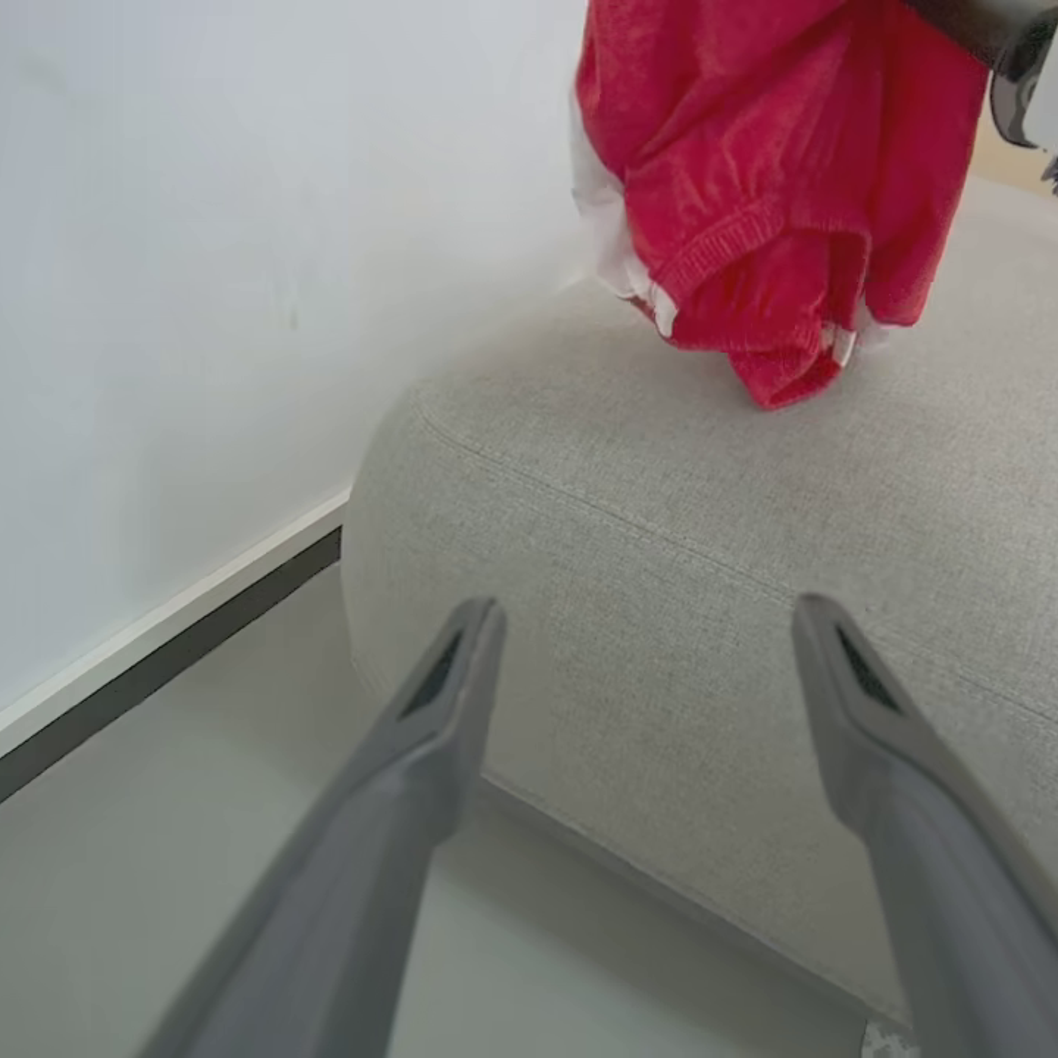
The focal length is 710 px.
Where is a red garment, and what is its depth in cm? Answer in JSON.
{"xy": [778, 112], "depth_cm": 30.8}
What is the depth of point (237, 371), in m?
0.549
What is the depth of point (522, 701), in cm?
40.4
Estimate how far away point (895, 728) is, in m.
0.086
